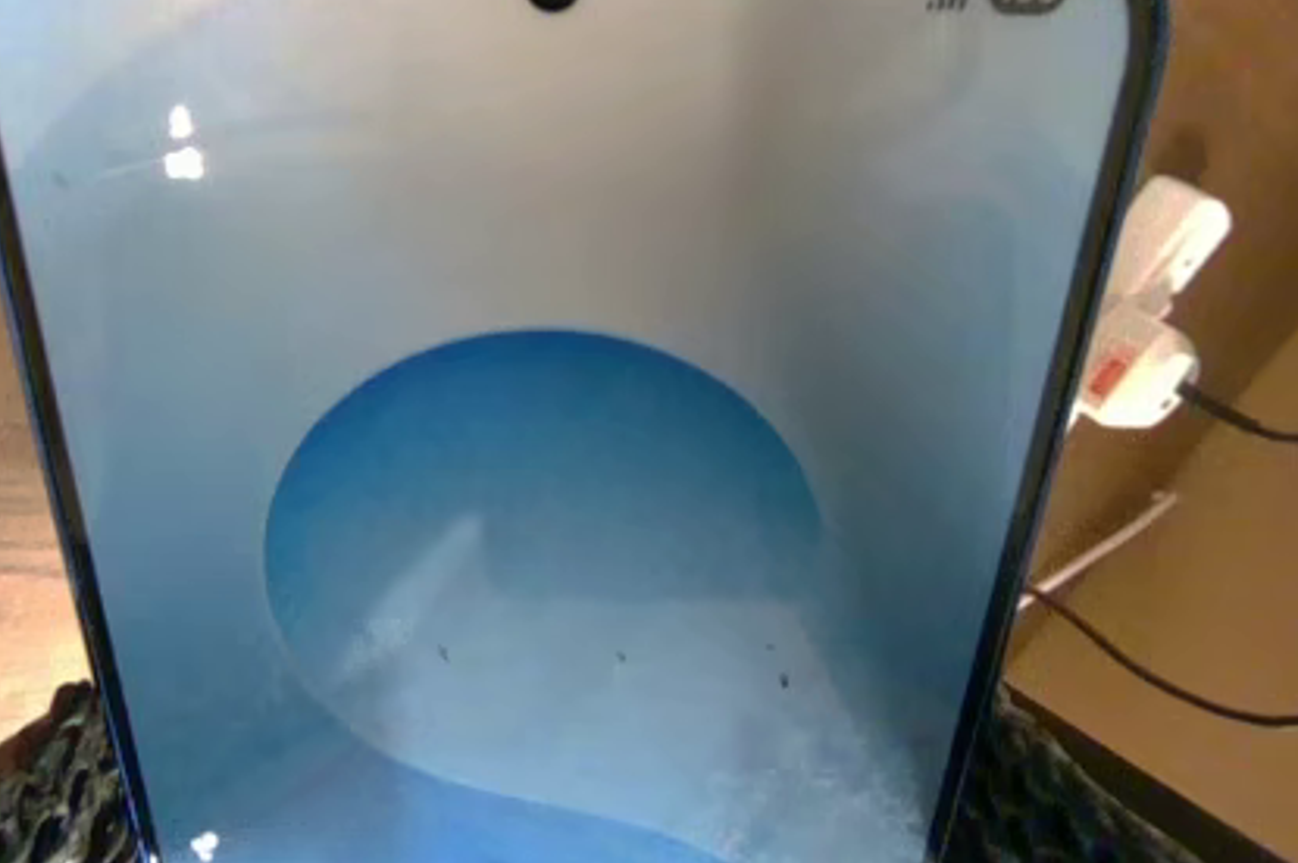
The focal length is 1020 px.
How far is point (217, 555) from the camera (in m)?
0.076
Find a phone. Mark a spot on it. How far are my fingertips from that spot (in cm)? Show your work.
Where the fingertips would meet: pixel (542, 743), depth ≈ 9.5 cm
Phone: pixel (555, 207), depth ≈ 6.6 cm
Forward = object depth - fingertip depth = 6.6 - 9.5 = -2.9 cm
Right of the fingertips ≈ 0.1 cm
Down from the fingertips ≈ -4.5 cm
Straight-line distance = √(forward² + right² + down²) = √((-2.9)² + 0.1² + (-4.5)²) = 5.4 cm
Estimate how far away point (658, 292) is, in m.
0.068
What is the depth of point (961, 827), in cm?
9.0
